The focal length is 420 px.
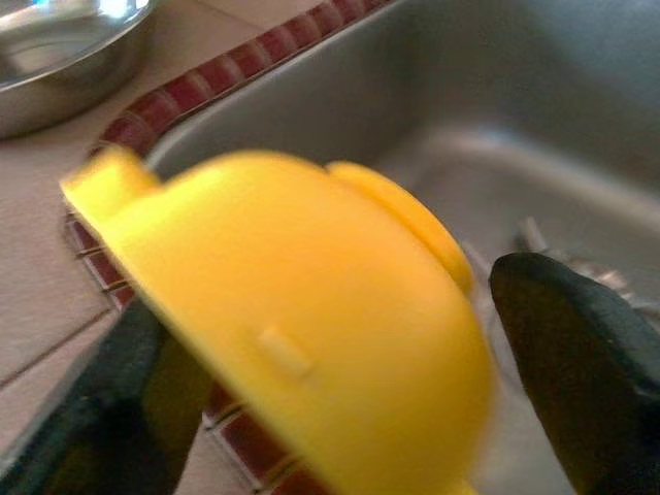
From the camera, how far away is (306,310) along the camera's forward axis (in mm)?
62

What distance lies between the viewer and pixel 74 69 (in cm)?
18.4

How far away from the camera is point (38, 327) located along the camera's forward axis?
124mm

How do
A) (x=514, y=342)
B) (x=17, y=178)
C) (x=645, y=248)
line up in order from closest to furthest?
(x=514, y=342) → (x=17, y=178) → (x=645, y=248)

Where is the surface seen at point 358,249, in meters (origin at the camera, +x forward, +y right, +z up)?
(0.068, 0.005, -0.001)

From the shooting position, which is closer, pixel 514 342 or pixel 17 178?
pixel 514 342

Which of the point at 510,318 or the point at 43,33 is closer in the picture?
the point at 510,318

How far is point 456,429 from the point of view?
68mm

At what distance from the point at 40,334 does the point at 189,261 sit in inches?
3.62

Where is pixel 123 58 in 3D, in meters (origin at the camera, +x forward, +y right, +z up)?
(0.201, -0.101, 0.091)

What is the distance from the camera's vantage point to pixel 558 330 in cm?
7.3

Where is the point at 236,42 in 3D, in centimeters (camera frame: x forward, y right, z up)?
(22.7, -5.2, 11.1)

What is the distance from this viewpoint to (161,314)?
62mm

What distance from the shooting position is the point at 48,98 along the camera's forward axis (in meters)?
0.181

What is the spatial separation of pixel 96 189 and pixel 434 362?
6.6 centimetres

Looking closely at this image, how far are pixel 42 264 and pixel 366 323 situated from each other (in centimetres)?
12.6

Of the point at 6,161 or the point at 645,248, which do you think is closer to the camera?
the point at 6,161

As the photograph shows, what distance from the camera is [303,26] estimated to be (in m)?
0.243

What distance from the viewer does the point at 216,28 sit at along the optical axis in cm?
23.7

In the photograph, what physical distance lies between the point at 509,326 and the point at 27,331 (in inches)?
5.27

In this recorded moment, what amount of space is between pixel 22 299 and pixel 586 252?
0.335 meters

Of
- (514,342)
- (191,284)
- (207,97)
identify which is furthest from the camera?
(207,97)
